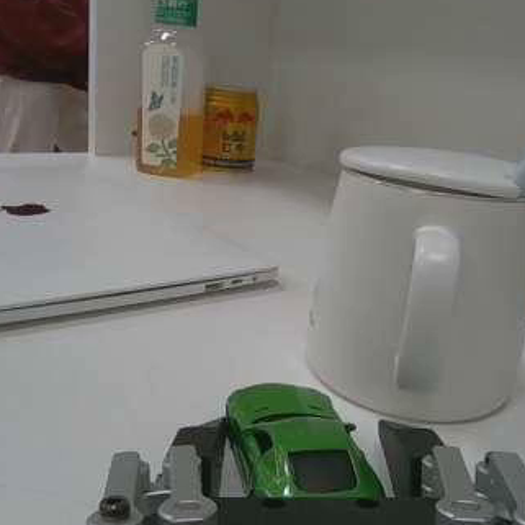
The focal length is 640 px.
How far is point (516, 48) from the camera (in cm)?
56.4
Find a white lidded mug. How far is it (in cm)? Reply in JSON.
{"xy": [430, 283], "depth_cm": 20.6}
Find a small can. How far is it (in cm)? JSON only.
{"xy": [229, 128], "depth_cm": 69.2}
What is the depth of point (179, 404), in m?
0.245
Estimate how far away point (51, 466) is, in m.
0.202
